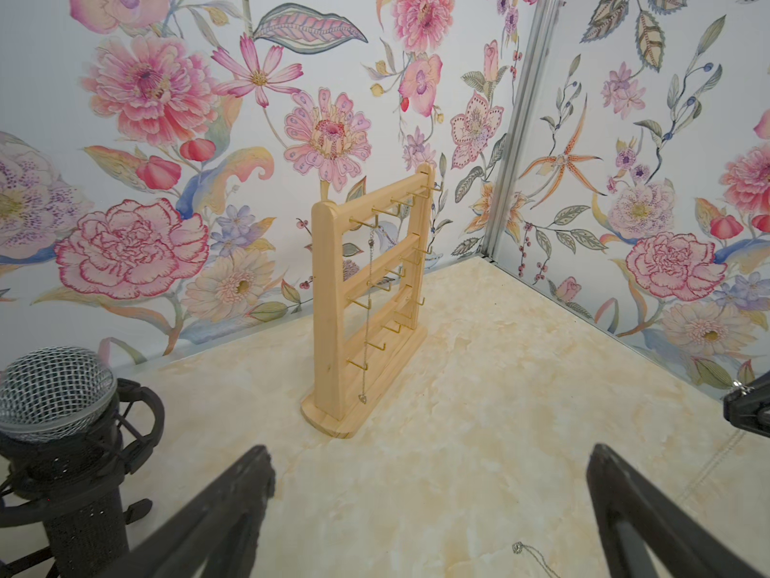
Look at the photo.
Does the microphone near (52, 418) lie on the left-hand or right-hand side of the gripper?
left
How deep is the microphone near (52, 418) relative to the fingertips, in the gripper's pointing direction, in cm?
7.0
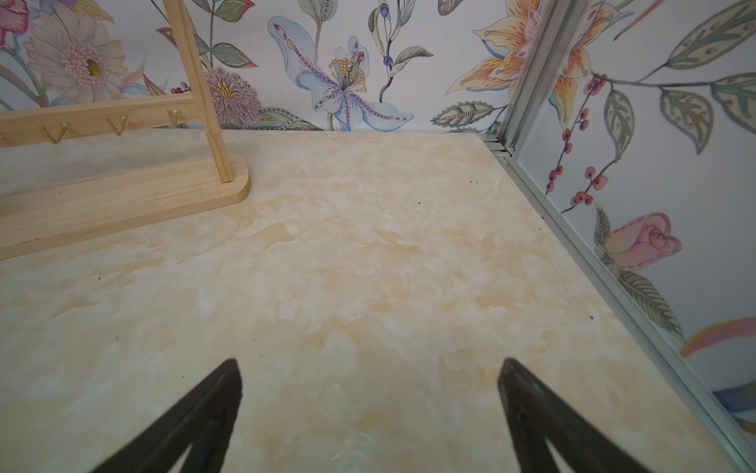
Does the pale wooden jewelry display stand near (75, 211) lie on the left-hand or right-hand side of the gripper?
left
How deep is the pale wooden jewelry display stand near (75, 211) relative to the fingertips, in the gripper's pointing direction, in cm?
16.2
